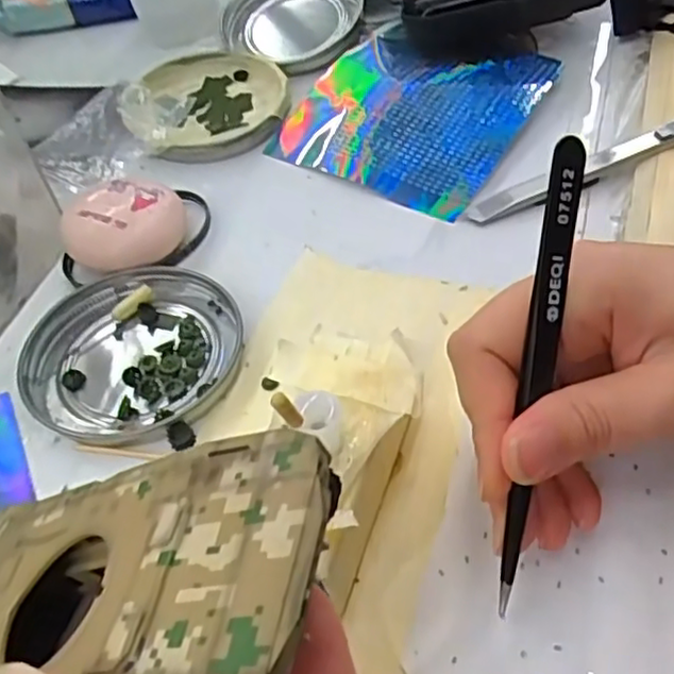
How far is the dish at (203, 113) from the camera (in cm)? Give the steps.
Opposite edges: (122, 120), (288, 85)
True span across the line of sight ≈ 8.6 cm
Span in pixels = √((288 - 122)² + (120 - 85)²) = 170 px
Focal length ≈ 710 px
Depth = focal length × true span / span in pixels = 710 × 8.6 / 170 = 35.9 cm
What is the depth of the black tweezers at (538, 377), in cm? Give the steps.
Opposite edges: (571, 135), (502, 616)
True span across the line of sight ≈ 13.5 cm
Span in pixels = √((571 - 502)² + (616 - 135)²) = 486 px
Depth = focal length × true span / span in pixels = 710 × 13.5 / 486 = 19.7 cm
